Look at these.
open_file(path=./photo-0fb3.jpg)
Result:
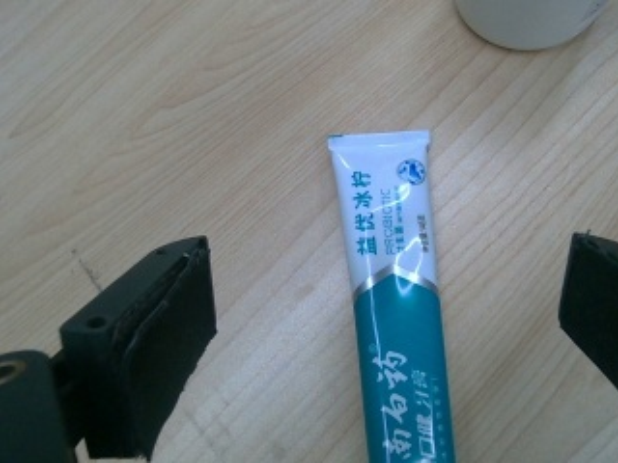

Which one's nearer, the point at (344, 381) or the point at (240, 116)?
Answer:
The point at (344, 381)
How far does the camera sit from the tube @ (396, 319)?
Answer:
15.7cm
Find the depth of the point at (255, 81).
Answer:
21.9cm
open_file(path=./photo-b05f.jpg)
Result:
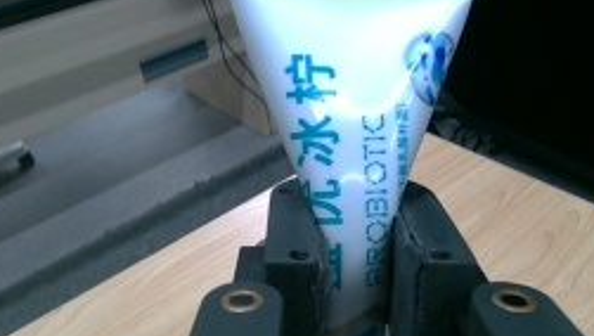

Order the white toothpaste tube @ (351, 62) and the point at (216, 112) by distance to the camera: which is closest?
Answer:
The white toothpaste tube @ (351, 62)
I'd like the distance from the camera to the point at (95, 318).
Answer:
42.6cm
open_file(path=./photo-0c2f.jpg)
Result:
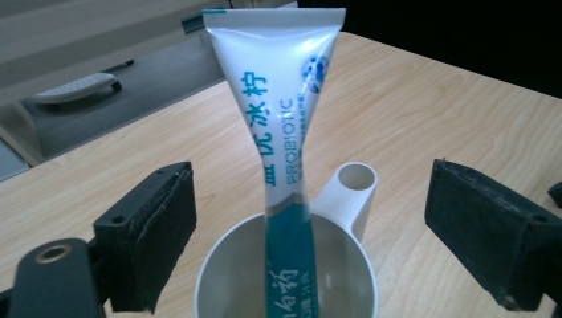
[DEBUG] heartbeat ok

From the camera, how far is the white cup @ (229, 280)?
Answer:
14.3cm
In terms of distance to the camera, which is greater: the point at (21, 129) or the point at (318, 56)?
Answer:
The point at (21, 129)
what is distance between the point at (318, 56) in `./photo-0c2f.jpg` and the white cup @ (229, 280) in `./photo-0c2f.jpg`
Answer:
11.2cm
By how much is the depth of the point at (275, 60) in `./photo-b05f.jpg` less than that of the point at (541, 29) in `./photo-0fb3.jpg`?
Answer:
9.5cm
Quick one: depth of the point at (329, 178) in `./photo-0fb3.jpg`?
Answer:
19.8cm
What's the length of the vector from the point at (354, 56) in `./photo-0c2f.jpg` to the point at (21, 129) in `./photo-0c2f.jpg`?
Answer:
152.4cm
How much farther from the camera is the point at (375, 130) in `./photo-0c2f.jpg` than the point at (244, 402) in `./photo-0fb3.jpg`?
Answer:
14.6cm
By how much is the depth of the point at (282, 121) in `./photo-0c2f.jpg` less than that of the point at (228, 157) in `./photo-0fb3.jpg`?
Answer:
11.5cm
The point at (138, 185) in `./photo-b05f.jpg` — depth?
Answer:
166.7cm
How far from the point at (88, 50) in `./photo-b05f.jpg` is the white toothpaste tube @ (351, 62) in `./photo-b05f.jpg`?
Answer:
139.5cm
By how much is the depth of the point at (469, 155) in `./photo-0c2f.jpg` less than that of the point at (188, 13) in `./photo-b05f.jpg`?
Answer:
116.5cm
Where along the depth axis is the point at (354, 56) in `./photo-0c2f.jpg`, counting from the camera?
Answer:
46.2cm
